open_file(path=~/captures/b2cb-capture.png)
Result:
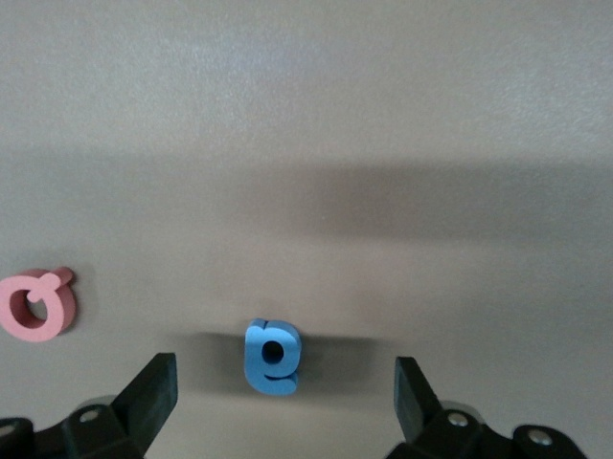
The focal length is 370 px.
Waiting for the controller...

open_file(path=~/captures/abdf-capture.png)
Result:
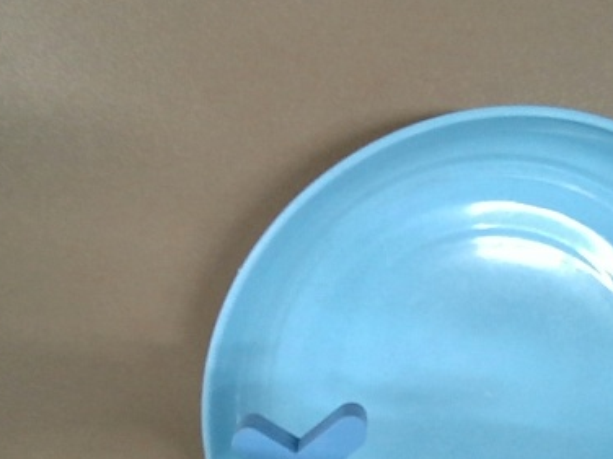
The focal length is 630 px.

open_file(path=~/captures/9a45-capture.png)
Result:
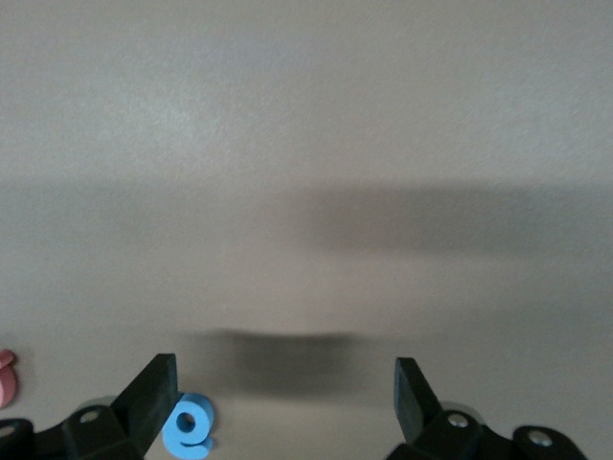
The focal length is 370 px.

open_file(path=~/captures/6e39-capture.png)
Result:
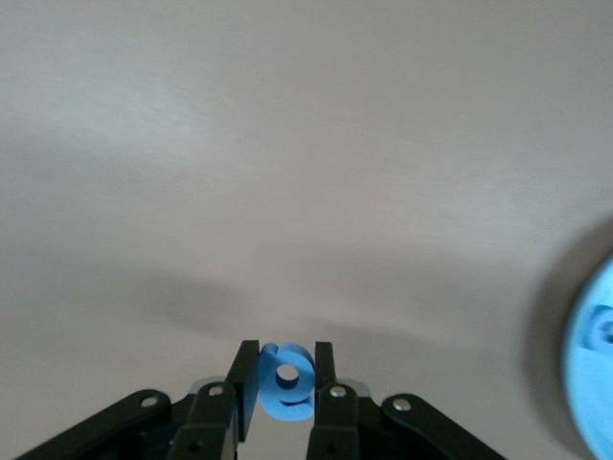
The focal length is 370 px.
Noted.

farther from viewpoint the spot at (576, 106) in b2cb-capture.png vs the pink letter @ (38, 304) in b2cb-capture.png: The pink letter @ (38, 304) in b2cb-capture.png
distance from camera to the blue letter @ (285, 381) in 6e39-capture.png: 157 mm
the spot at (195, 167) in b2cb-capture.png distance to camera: 148 mm
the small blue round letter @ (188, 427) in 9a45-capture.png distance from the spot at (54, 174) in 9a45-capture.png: 139 mm
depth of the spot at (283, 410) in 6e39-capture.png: 153 mm
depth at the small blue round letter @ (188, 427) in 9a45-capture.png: 187 mm
